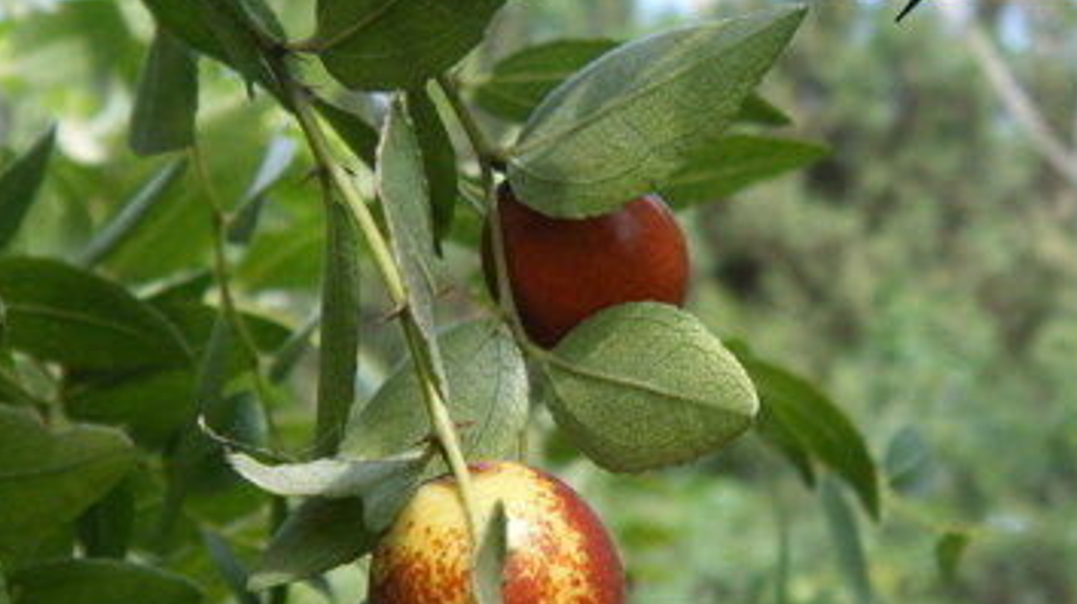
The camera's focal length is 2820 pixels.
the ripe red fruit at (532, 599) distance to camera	306 mm.
